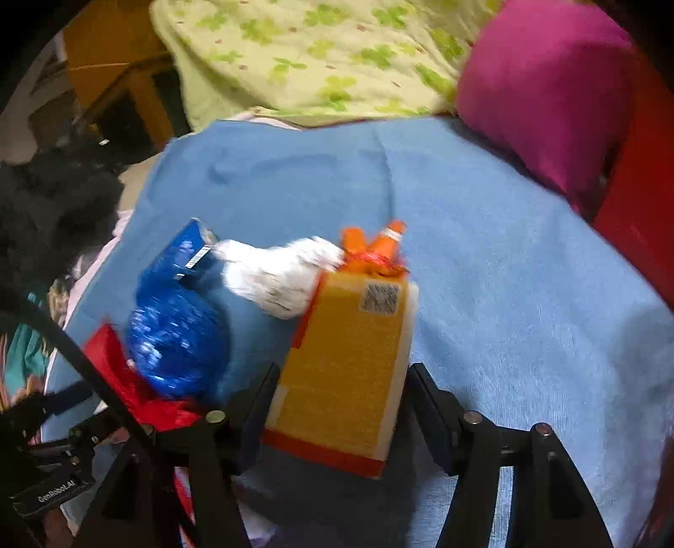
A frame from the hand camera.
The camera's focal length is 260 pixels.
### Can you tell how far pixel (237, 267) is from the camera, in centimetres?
14.0

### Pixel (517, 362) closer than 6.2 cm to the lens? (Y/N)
N

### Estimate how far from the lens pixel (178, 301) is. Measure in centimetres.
13.3

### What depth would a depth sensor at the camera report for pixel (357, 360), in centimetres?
9.6

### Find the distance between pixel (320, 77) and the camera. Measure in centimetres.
48.1

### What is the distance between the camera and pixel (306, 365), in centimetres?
9.9

